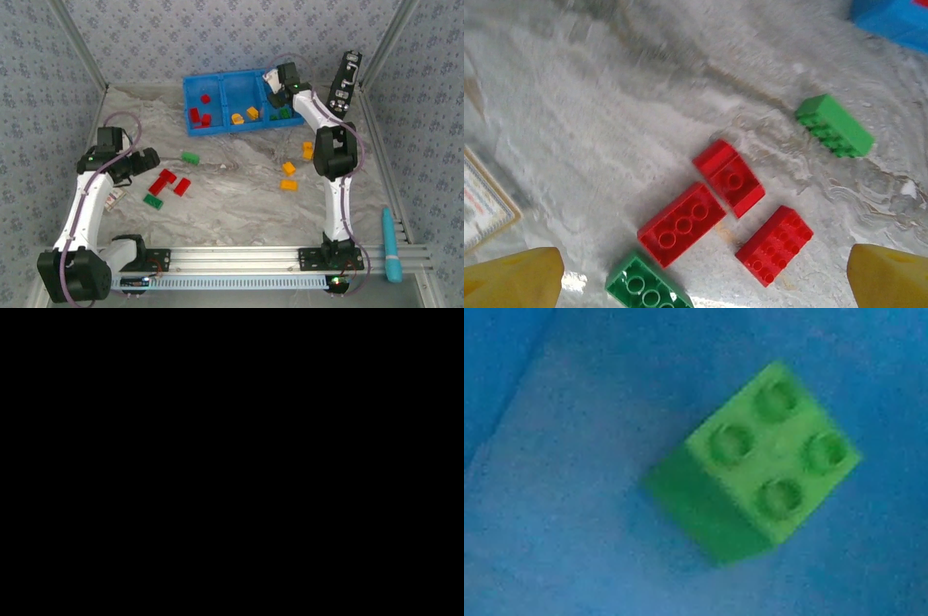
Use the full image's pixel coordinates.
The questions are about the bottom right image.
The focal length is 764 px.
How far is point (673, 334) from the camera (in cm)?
21.0
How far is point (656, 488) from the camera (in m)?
0.195
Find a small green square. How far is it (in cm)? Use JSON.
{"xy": [753, 459], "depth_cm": 17.1}
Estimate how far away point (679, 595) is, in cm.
19.9
